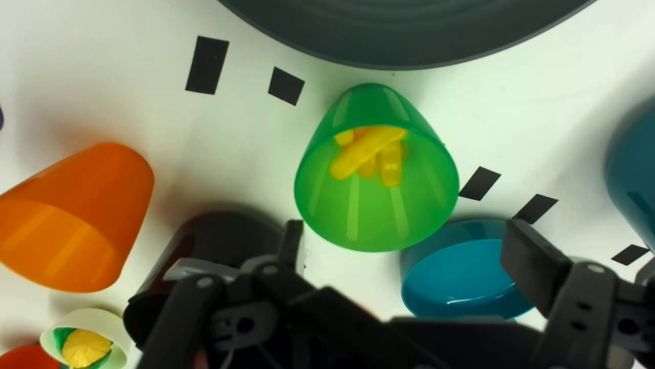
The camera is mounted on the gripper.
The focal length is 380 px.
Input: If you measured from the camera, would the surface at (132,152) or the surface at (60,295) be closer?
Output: the surface at (132,152)
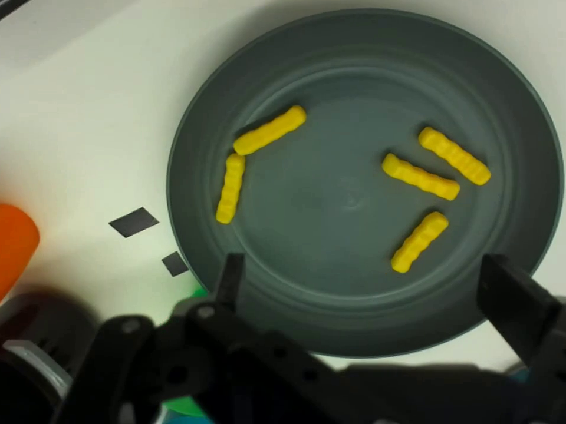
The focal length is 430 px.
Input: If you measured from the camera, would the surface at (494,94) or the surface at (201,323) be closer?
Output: the surface at (201,323)
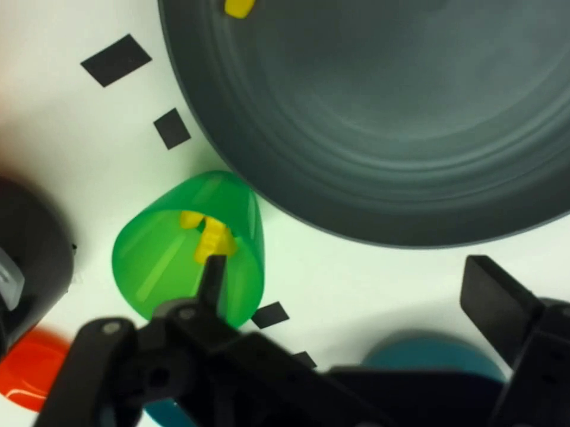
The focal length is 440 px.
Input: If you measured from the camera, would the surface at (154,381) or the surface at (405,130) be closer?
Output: the surface at (154,381)
